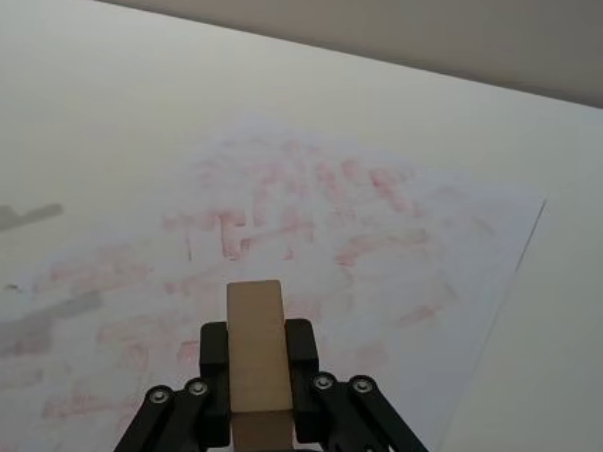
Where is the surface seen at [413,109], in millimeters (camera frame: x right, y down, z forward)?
(83, -87, 420)

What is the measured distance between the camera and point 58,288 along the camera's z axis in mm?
267

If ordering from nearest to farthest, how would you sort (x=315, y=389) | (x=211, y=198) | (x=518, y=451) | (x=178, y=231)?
(x=315, y=389) → (x=518, y=451) → (x=178, y=231) → (x=211, y=198)

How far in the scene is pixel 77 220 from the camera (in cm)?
30.9

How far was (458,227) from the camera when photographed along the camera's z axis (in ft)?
1.044

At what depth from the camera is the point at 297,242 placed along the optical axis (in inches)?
11.95

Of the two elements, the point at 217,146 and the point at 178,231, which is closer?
the point at 178,231

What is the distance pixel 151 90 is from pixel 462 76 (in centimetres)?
25.7

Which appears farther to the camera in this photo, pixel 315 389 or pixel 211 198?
pixel 211 198

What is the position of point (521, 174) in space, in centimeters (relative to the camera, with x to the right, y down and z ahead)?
(13.6, -3.3, 35.9)

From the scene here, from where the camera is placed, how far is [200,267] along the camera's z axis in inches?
11.19

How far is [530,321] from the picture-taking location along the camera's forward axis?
0.884 ft

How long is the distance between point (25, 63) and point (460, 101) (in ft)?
1.250

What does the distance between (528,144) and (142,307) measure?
0.906 ft

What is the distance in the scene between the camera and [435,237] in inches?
12.26

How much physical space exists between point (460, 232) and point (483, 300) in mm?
49

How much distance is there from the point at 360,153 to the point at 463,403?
0.185 meters

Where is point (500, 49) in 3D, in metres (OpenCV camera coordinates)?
(0.154, -0.138, 0.440)

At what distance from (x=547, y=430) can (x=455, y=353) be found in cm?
4.4

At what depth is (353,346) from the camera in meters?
0.253

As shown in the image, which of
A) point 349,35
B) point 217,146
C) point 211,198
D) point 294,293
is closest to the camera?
point 294,293

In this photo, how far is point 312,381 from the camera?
5.95 inches

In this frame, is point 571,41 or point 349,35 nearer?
point 571,41
